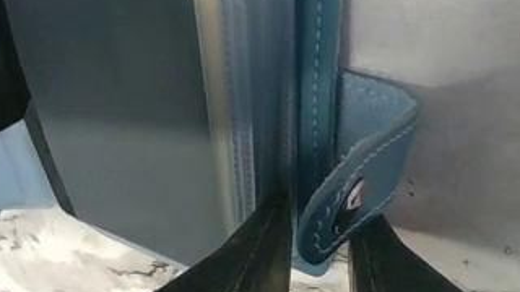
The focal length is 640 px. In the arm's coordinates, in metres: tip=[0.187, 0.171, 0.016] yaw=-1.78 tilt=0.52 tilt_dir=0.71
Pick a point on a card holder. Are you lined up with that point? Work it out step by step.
Card holder: at (335, 130)
Going straight down, the gripper lands at: (318, 205)
Error right in the picture ≈ 0.004 m
Error up in the picture ≈ 0.020 m
Picture right, in the arm's axes = (cos(yaw), sin(yaw)) = (cos(-1.78), sin(-1.78)) = (-0.208, -0.978)
Picture up, in the arm's axes = (-sin(yaw), cos(yaw)) = (0.978, -0.208)
Move = error right × picture right + error up × picture up = 0.004 × (-0.208, -0.978) + 0.020 × (0.978, -0.208) = (0.019, -0.008) m
Goal = tip + move = (0.187, 0.171) + (0.019, -0.008) = (0.206, 0.163) m
Length of the move = √(0.019² + (-0.008)²) = 0.021 m
Lined up (within 0.02 m)? 0.021 ≥ 0.02, so no
